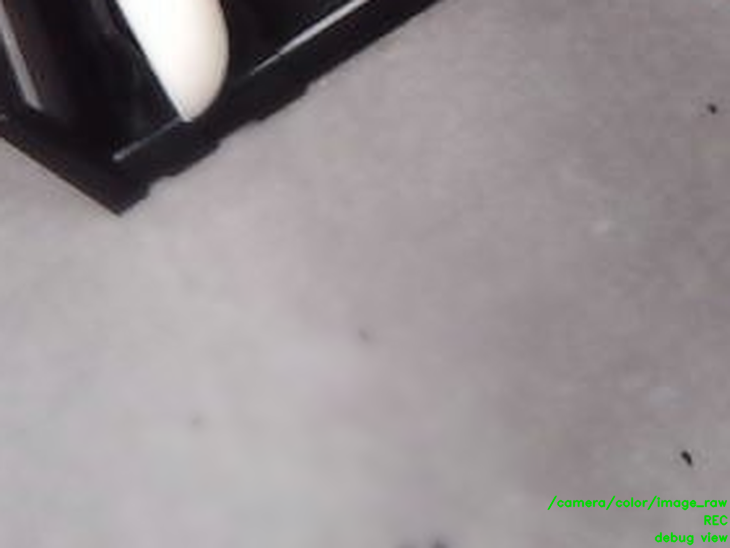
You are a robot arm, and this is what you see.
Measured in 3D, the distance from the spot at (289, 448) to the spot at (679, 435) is 5 in.
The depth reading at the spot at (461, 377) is 16 in.
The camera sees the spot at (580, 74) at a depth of 17 in.
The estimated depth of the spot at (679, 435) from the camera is 15 in.
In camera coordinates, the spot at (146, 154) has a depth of 19 in.
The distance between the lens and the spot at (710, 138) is 16 in.
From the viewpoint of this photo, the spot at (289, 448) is 17 in away.
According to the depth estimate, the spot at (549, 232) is 16 in from the camera.
